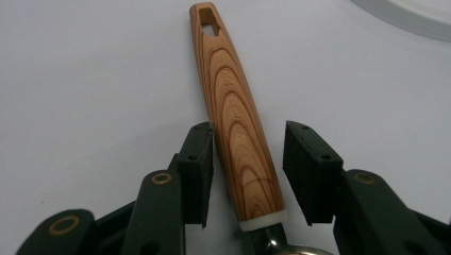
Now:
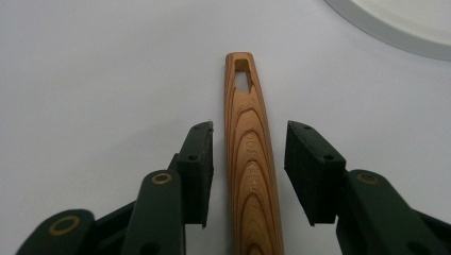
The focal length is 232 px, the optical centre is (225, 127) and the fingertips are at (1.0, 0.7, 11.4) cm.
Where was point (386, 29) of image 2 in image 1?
[383, 3]
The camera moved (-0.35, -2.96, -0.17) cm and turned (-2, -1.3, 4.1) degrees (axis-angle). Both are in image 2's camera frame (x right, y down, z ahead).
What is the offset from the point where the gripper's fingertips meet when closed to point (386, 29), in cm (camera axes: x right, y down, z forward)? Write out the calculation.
In image 1: (383, 3)
Lens distortion: small
Corrected for the turn = (383, 3) rotated by (2, 1.3, -4.1) degrees = (384, -21)
Parallax in y = -21 - 29 = -50 px
Pixels from centre = -21 - 127 = -148 px
Depth = (focal length × move down - pixels from centre × move ahead) / parallax = (232 × (-2.96) - (-148) × (-0.17)) / (-50) = (-686.72 - 25.16) / (-50) = -711.88 / (-50) = 14.2 cm
Right of the camera ≈ 10.0 cm
Down from the camera ≈ -6.1 cm
Offset = (right, down, depth) - fingertips = (10.0, -6.1, 14.2) - (1.0, 0.7, 11.4) = (9.0, -6.8, 2.8) cm
Between the fingers? no
